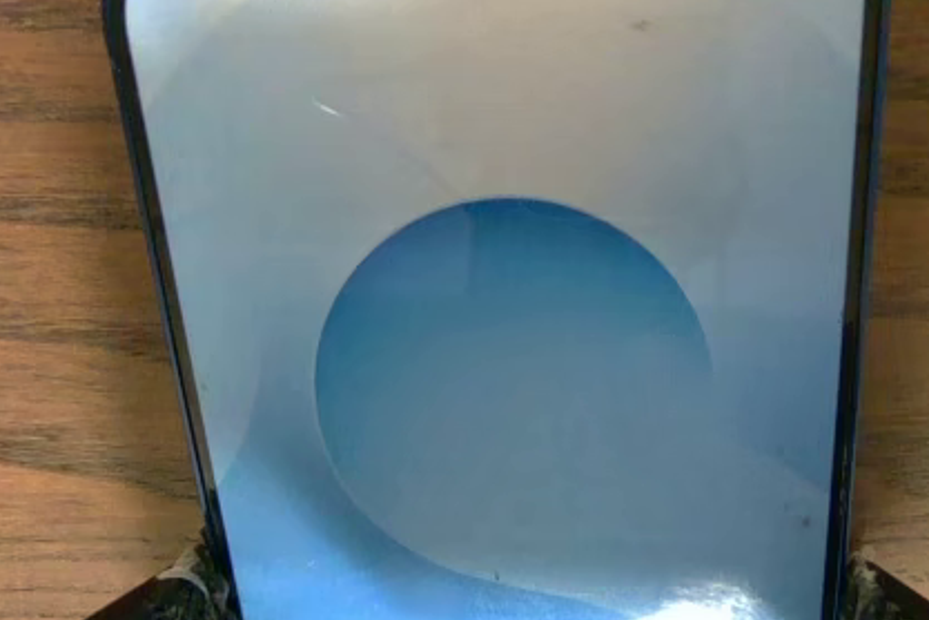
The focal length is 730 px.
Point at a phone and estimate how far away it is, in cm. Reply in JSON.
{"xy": [502, 152], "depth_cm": 7.0}
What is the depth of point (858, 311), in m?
0.08
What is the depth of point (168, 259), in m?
0.07
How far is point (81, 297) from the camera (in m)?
0.09
